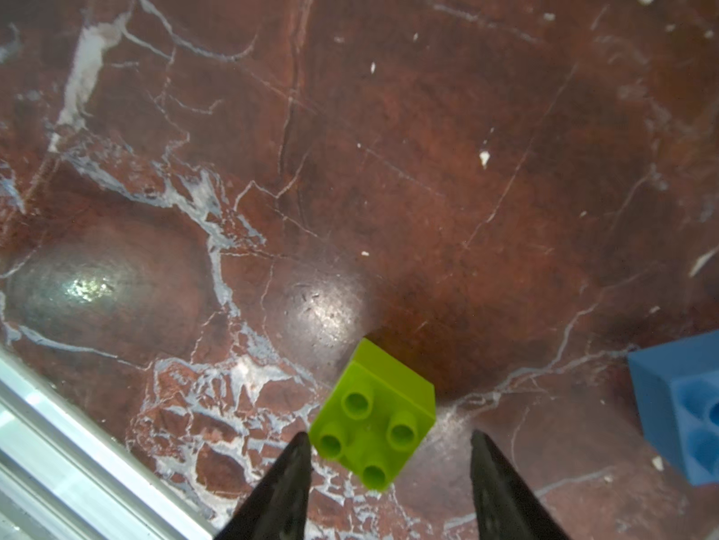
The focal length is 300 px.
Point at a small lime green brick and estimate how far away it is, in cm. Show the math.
Pixel: (376, 419)
Edges: (333, 390), (416, 447)
Span in the image = √((416 − 333)² + (447 − 390)²) = 101 px
Physical span ≈ 3.0 cm
Distance from the camera = focal length × physical span ÷ span in the image = 300 × 3.0 ÷ 101 = 8.9 cm
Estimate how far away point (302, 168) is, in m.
0.10
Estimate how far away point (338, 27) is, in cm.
9.6
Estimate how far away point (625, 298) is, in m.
0.10
